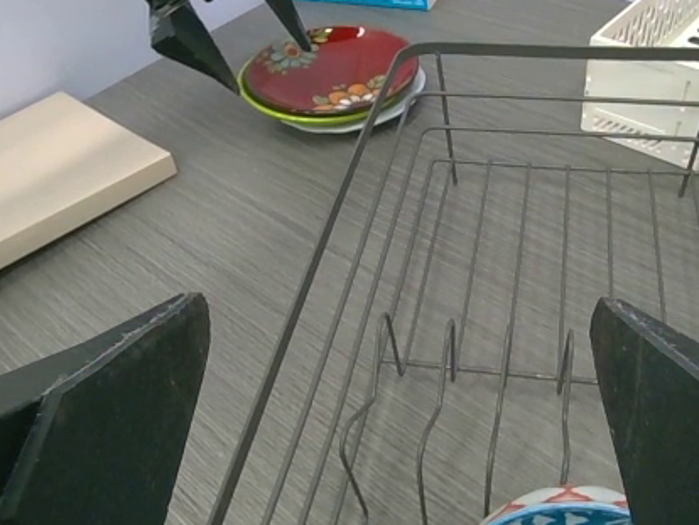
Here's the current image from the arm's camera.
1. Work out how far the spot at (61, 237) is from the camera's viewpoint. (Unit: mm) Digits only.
556
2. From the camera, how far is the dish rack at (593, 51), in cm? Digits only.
43.4
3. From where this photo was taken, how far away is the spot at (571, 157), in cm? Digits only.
52.8
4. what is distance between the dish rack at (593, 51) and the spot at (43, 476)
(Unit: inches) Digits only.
17.2
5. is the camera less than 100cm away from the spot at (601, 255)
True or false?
True
